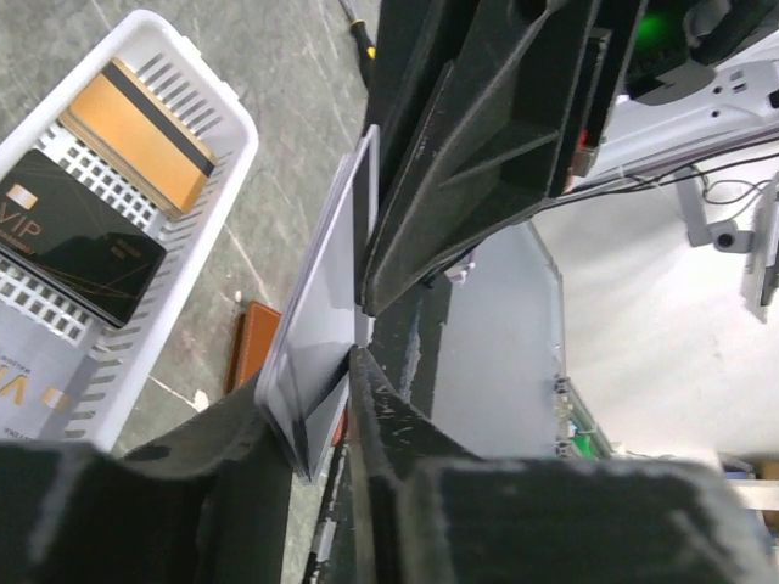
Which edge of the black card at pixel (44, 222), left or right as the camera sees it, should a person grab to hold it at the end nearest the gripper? right
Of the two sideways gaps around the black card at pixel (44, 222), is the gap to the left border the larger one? no
